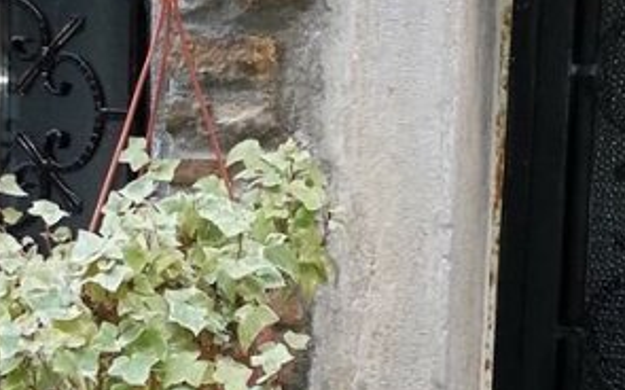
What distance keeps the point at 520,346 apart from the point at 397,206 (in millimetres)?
357

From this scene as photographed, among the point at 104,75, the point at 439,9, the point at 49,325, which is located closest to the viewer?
the point at 49,325

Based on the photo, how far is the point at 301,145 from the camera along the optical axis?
199cm

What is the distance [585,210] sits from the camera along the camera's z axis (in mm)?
2100

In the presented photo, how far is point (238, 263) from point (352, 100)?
0.48 m

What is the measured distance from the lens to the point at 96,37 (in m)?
2.85

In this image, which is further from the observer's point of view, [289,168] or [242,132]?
[242,132]

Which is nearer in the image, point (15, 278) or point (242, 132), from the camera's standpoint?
point (15, 278)

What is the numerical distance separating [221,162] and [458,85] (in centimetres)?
38

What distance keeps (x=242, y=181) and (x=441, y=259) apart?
329mm

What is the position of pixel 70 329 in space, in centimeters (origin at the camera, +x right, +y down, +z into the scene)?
(-29, 16, 150)

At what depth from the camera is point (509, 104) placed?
6.89ft

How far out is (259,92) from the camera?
6.65ft

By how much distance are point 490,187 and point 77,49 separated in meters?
1.17

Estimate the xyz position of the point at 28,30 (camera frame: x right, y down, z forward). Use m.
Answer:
(-0.66, -0.38, 2.89)

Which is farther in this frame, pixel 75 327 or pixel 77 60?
pixel 77 60

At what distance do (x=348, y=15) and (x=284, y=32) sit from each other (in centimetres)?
12

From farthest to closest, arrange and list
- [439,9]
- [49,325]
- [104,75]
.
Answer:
[104,75], [439,9], [49,325]

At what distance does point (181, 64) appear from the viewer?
2.08m

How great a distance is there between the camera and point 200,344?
5.13ft

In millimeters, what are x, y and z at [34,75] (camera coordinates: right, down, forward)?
(-510, -221, 2279)

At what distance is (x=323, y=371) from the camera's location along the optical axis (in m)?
1.98

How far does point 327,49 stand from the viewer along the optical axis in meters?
1.98
